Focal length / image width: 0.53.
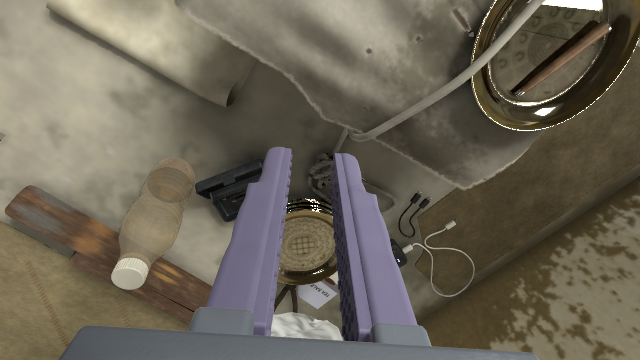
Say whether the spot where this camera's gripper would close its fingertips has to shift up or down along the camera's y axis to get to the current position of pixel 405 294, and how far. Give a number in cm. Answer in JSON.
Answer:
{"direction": "down", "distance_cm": 3.5}

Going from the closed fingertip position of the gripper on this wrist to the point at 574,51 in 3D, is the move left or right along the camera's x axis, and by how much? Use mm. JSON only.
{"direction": "right", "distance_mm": 243}

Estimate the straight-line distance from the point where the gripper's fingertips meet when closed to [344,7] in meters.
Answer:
0.20

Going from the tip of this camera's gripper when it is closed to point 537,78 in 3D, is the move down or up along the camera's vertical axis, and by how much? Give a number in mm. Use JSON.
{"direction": "up", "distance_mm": 92}

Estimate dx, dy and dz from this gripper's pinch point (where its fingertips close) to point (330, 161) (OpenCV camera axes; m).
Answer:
(0.021, -0.022, 0.371)

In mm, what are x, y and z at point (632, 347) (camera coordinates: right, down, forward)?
(489, 262, 543)

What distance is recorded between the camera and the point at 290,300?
28.70 inches

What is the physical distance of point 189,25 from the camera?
1.455 ft

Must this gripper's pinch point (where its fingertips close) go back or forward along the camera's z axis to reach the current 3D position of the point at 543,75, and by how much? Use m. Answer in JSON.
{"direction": "forward", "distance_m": 0.167}

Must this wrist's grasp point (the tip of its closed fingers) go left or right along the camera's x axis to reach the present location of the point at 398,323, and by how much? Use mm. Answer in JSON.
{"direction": "right", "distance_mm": 22}

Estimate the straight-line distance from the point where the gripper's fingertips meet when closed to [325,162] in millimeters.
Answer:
372

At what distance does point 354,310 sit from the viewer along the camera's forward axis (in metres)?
0.08

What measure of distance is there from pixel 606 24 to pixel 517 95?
0.09 metres

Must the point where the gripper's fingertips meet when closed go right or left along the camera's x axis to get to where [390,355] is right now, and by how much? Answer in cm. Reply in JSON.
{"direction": "right", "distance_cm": 1.6}

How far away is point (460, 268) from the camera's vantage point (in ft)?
2.45

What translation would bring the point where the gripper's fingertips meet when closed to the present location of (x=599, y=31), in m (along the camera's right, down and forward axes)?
(0.261, -0.130, 0.151)

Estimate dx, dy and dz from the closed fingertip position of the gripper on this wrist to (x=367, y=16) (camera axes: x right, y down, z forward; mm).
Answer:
(46, -138, 139)

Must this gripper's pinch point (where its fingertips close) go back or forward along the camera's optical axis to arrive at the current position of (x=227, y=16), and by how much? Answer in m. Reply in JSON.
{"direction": "forward", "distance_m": 0.127}
